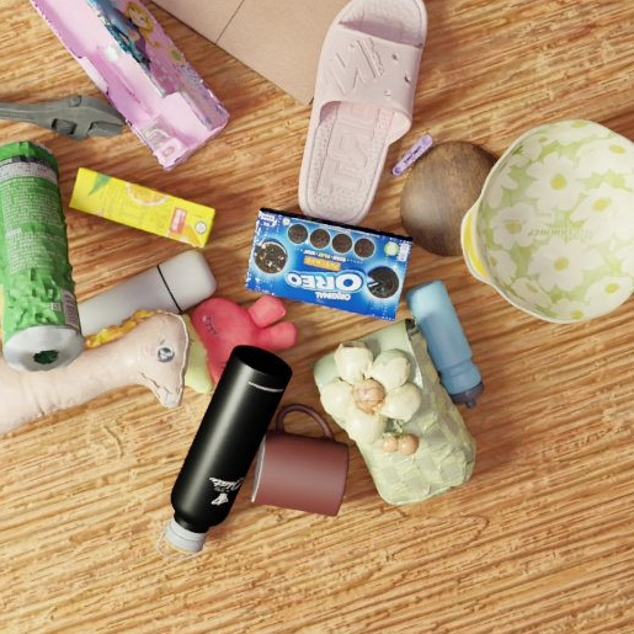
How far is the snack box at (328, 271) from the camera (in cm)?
108.7
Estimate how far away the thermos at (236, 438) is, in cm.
109.2
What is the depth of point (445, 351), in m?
1.090
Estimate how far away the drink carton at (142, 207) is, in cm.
108.7
